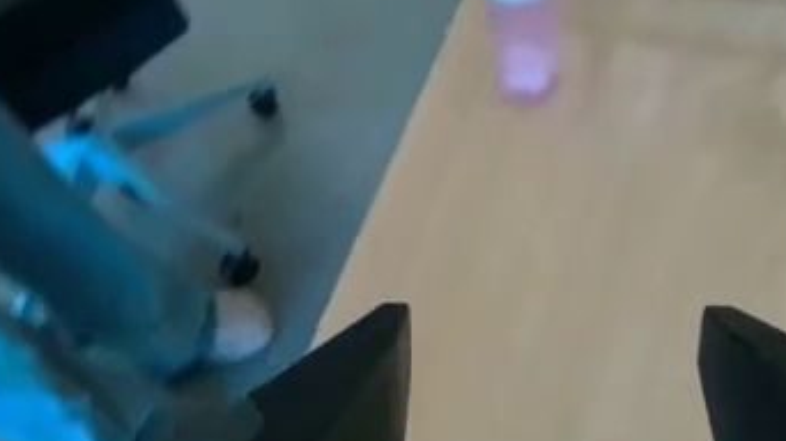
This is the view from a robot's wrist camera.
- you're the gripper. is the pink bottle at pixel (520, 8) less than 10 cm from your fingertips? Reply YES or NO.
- NO
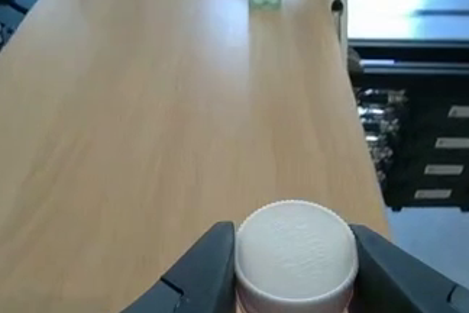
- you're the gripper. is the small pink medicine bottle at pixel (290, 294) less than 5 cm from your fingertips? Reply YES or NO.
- YES
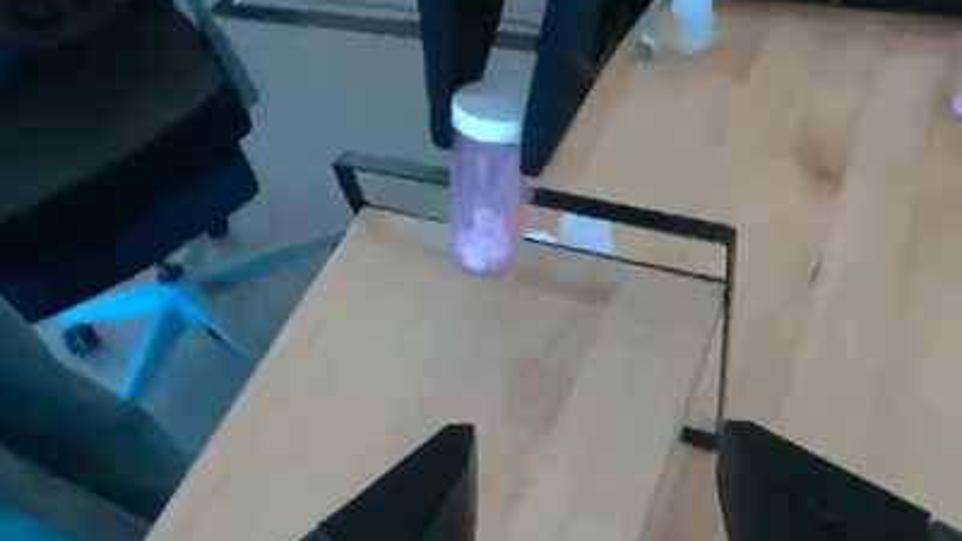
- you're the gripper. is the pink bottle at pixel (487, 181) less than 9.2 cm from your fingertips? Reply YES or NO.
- NO
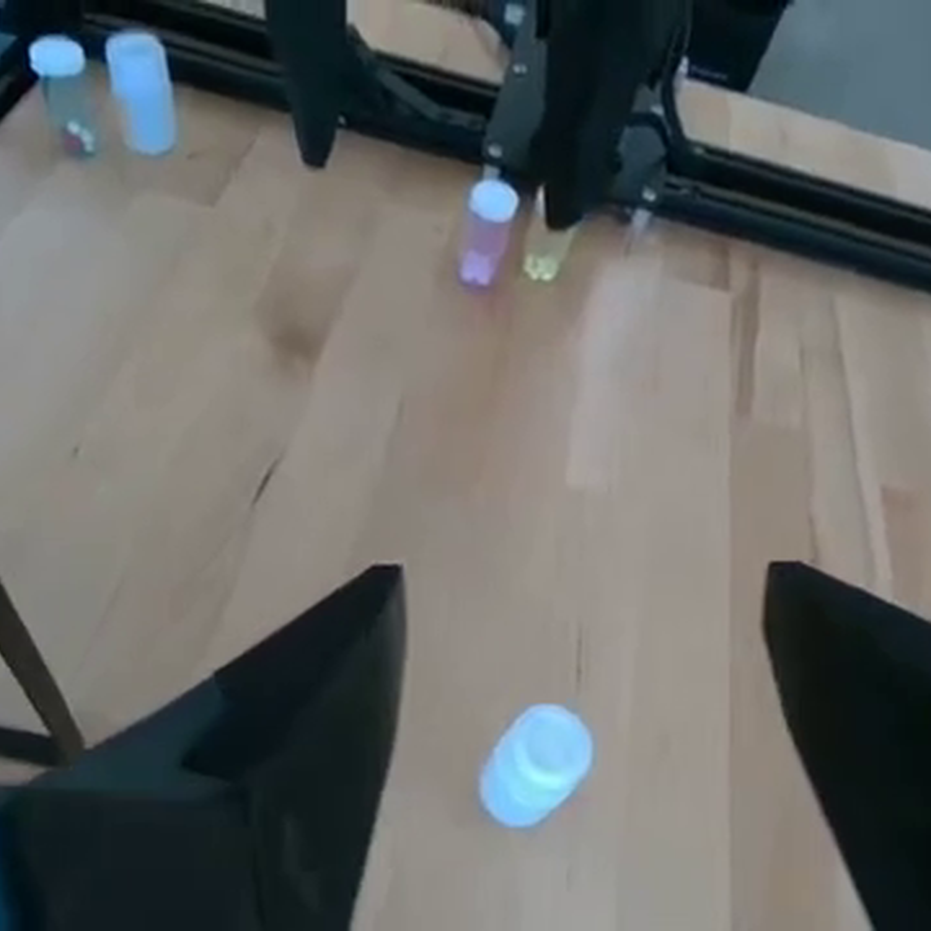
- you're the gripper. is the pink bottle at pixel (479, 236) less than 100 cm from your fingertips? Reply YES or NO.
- YES
